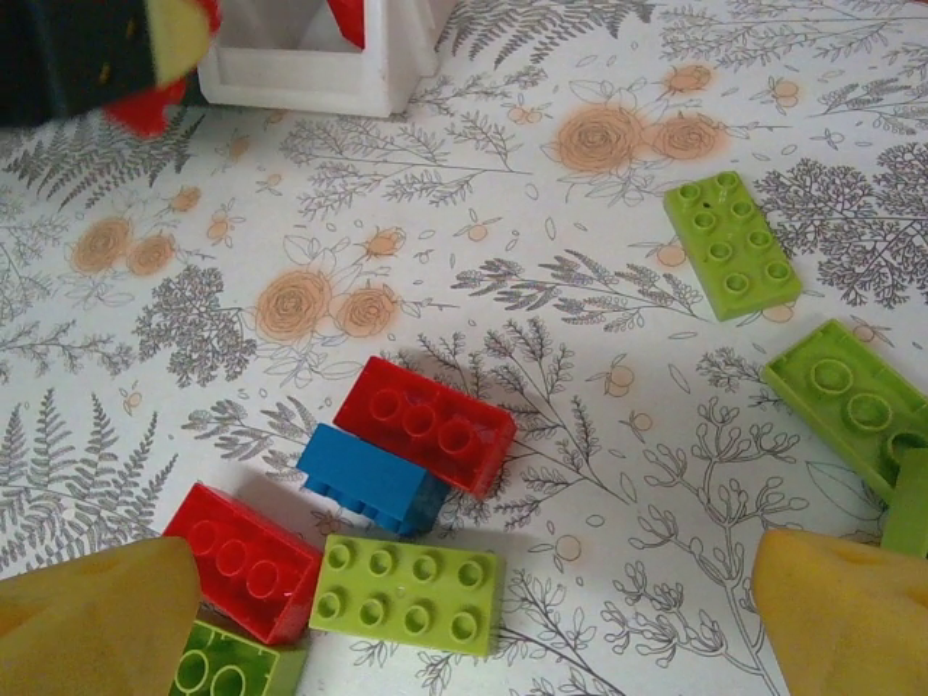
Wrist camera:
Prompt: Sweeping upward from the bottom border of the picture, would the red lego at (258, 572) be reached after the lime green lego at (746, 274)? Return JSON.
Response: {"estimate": "no"}

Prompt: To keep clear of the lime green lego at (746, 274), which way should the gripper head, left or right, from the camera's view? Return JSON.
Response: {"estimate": "left"}

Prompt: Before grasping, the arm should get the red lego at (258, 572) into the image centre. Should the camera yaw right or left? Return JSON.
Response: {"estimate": "left"}

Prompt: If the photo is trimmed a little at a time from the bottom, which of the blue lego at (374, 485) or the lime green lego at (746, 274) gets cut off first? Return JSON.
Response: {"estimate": "the blue lego"}

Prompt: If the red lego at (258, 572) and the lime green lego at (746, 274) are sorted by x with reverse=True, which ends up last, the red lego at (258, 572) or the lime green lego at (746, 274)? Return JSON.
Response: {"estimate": "the red lego"}

